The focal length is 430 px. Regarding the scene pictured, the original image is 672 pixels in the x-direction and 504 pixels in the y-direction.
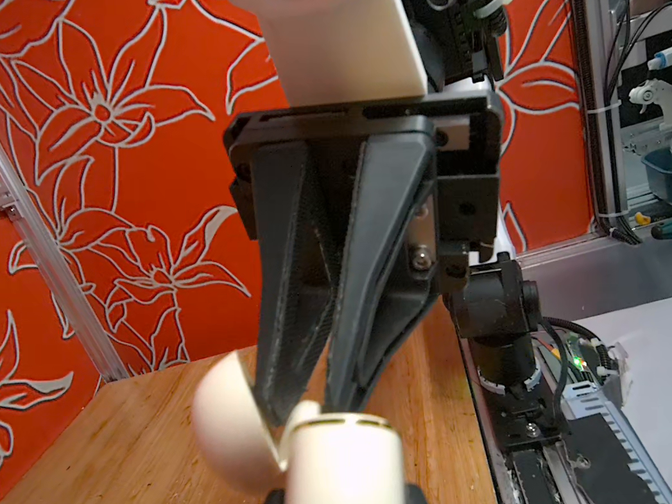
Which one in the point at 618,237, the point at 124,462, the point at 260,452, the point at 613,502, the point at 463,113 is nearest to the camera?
the point at 260,452

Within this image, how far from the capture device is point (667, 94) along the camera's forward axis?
3.458 feet

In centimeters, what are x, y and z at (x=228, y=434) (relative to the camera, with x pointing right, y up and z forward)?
(-2.5, -4.0, 10.0)

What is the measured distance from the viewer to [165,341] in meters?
0.928

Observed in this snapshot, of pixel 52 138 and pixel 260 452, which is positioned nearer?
pixel 260 452

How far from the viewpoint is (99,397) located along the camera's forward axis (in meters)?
0.845

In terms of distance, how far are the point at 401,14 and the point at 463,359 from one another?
506mm

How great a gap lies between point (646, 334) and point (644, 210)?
34.6 centimetres

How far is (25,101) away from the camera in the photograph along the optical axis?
2.557 ft

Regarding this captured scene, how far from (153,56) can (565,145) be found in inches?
27.41

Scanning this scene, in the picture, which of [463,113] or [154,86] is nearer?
[463,113]

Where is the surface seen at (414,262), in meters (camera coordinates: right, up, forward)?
(0.028, -0.004, 0.151)

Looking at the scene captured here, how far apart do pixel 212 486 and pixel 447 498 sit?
0.286 m

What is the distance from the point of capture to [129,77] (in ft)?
2.443

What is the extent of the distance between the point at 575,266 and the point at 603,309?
124 millimetres

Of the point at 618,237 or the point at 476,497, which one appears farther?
the point at 618,237

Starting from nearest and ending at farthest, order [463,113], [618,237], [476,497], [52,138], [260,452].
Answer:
[260,452] < [463,113] < [476,497] < [618,237] < [52,138]

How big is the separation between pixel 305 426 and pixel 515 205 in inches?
29.62

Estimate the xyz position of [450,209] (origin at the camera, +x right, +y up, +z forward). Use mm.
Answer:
(44, 15, 165)

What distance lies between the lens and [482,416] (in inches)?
18.60

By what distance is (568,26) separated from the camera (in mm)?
653

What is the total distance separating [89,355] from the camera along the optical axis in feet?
3.002

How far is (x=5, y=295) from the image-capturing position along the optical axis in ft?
2.552
